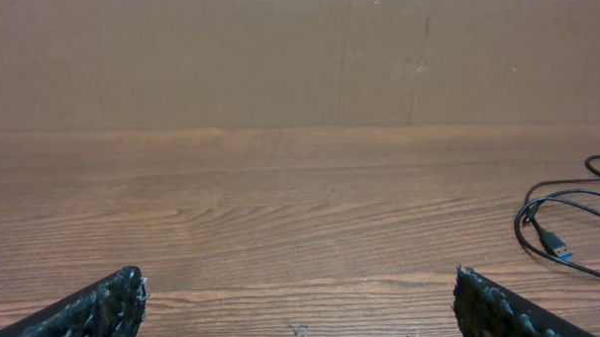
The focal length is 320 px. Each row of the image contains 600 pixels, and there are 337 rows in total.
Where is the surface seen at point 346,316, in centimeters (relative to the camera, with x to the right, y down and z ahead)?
(3.9, 12.6, 27.0)

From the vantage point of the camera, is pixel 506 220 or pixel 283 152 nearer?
pixel 506 220

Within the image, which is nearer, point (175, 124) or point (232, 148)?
point (232, 148)

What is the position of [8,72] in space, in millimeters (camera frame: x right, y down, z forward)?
(-478, -157, 529)

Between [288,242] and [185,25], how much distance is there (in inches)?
15.81

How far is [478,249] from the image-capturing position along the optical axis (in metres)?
0.341

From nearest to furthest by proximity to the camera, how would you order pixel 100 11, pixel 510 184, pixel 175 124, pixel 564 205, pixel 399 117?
1. pixel 564 205
2. pixel 510 184
3. pixel 100 11
4. pixel 175 124
5. pixel 399 117

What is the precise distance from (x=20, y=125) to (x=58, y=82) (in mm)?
114

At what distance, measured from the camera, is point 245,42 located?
1.794 ft

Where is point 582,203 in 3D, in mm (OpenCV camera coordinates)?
(379, 46, 422)

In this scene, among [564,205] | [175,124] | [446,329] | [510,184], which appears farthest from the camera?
[175,124]

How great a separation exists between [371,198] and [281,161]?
0.154 metres

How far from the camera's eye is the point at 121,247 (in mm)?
332

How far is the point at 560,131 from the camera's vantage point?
0.636m

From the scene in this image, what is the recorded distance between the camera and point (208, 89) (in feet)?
1.891

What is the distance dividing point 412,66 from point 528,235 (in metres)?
0.359

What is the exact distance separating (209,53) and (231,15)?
7.3 cm

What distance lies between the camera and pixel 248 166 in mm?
483

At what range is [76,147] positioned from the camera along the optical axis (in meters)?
0.527

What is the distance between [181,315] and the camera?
10.49 inches

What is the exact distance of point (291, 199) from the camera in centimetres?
41.4

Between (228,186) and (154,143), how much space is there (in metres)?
0.194

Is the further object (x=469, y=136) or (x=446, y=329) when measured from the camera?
(x=469, y=136)
